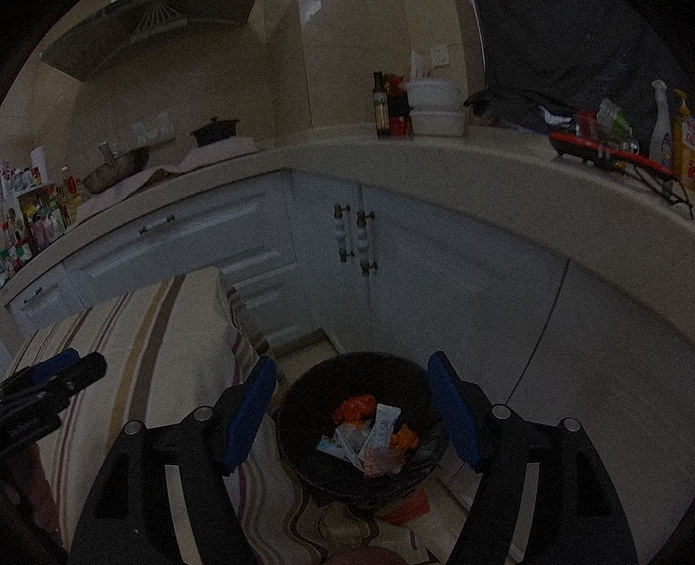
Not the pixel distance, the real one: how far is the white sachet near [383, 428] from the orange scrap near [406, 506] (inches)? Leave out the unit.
10.9
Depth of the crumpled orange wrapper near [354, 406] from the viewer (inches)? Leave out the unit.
18.8
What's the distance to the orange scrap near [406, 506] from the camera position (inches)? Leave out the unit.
18.2
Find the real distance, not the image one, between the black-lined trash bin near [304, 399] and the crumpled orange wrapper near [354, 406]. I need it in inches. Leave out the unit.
3.9
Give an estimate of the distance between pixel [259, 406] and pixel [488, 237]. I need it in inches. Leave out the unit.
9.6
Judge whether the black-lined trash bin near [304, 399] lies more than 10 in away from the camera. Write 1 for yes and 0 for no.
1
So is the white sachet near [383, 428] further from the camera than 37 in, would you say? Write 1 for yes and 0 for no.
0
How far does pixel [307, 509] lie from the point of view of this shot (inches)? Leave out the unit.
12.1
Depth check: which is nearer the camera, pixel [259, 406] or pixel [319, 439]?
pixel [259, 406]
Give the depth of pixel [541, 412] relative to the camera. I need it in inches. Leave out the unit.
8.8
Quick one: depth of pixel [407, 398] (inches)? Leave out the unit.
17.2
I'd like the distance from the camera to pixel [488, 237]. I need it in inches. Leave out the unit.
9.2
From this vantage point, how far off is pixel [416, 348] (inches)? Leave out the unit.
17.4
